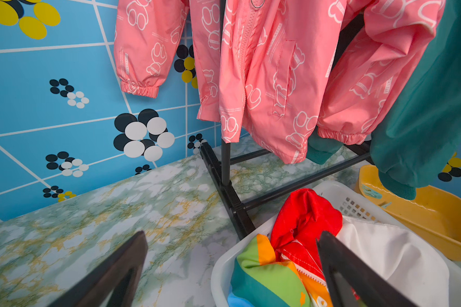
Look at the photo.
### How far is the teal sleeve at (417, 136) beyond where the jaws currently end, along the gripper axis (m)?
0.179

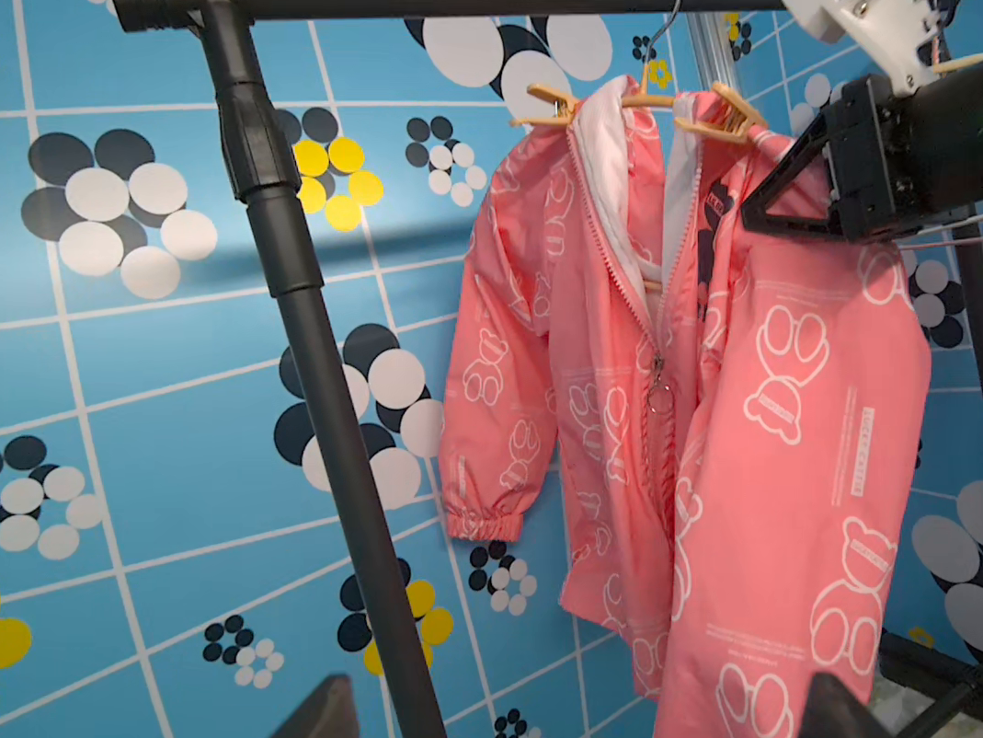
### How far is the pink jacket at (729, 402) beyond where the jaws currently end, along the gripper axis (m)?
0.220

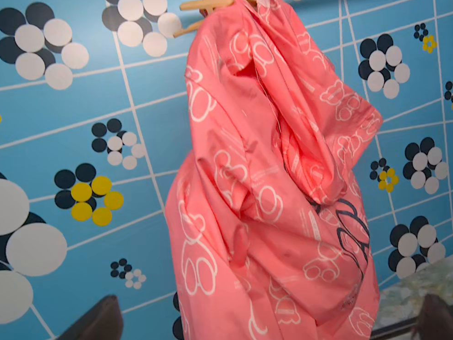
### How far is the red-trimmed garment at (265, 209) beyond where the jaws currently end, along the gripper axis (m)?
0.142

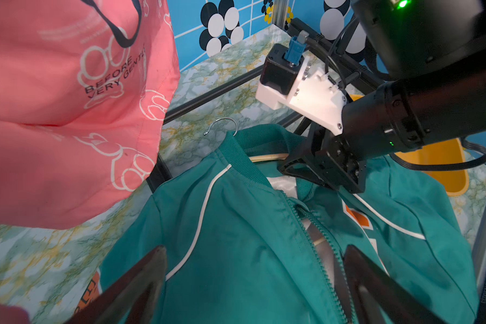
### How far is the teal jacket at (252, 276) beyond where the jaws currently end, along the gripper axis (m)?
0.037

